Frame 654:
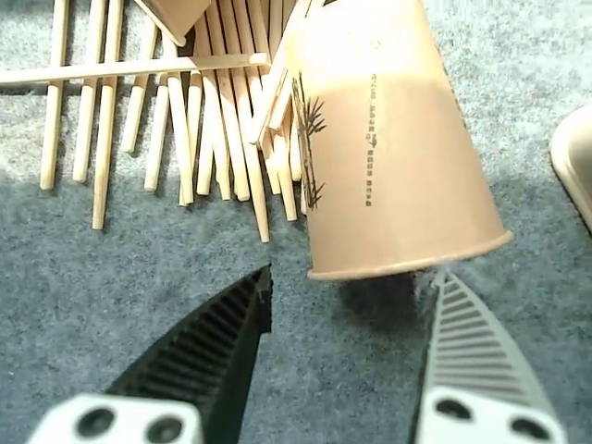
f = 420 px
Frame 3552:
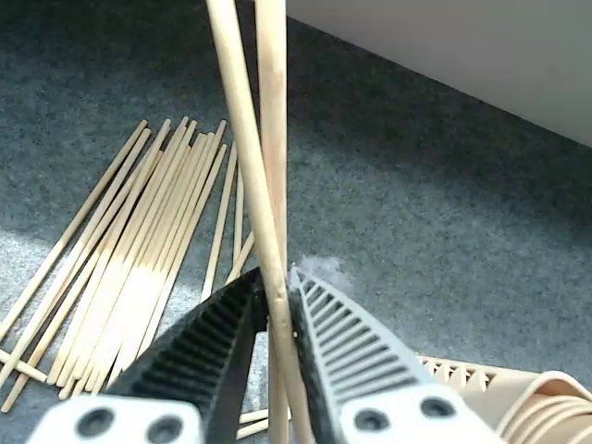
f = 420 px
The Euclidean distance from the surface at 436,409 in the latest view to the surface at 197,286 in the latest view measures 0.320 metres.
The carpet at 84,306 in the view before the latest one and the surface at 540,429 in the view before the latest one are 0.221 metres apart.
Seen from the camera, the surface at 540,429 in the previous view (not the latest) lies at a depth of 0.073 metres.
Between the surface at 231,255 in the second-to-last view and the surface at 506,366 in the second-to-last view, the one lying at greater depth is the surface at 231,255 in the second-to-last view.
